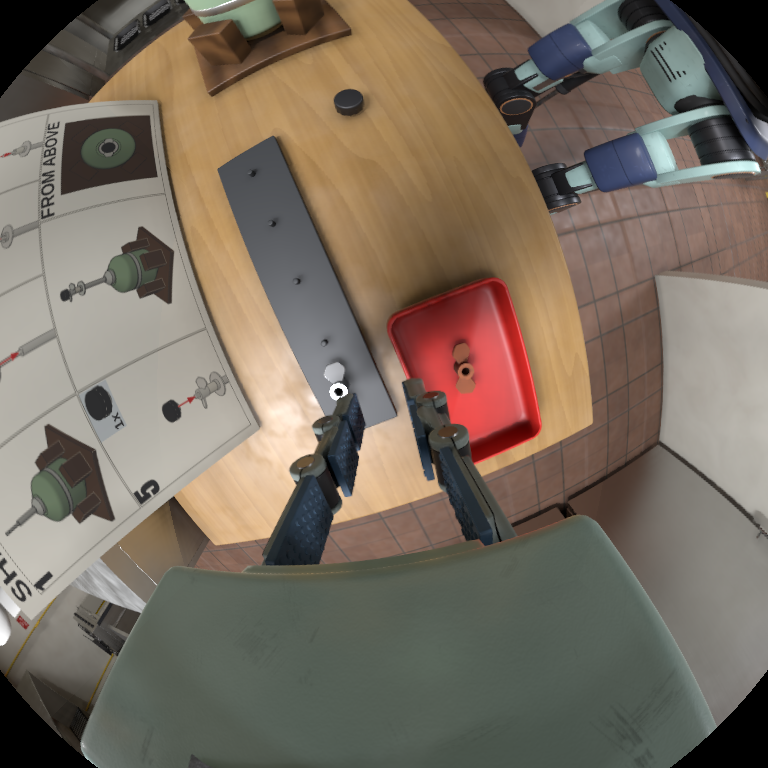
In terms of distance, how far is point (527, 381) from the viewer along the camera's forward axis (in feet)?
0.756

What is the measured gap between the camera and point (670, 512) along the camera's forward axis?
2.527ft

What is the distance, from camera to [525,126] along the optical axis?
0.458m

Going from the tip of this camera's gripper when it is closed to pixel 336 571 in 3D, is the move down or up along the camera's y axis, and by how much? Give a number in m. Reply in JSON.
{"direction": "down", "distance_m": 0.017}

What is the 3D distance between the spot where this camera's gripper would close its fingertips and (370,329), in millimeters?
96

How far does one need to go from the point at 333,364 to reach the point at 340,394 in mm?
25

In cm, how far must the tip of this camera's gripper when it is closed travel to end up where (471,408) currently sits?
12.1

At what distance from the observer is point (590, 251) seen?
0.878 metres

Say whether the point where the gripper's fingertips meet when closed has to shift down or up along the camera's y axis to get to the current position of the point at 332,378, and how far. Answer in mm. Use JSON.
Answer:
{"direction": "up", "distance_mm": 24}

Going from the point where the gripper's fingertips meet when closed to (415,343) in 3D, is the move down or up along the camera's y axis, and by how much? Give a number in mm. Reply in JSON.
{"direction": "up", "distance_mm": 54}

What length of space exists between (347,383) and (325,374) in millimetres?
21

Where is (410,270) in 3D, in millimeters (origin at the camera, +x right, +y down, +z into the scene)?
(22, -93, 223)

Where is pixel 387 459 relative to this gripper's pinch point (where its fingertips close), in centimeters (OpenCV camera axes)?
(0.4, 5.5, 11.0)

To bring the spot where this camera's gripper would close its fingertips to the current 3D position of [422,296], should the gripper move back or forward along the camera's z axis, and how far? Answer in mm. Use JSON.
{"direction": "forward", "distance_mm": 61}

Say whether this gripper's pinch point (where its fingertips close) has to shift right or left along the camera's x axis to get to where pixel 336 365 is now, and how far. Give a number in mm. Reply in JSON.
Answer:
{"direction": "left", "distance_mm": 38}

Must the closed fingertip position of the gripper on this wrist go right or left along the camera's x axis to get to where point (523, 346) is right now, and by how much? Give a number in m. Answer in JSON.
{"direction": "right", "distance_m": 0.113}

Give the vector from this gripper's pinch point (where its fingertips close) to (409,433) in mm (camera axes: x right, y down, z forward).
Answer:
(25, 27, 100)

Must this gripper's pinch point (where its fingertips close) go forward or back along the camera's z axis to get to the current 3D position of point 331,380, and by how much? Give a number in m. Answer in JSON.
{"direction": "forward", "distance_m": 0.062}

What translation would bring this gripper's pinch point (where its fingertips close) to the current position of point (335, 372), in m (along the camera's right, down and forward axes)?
(-0.039, -0.029, 0.062)
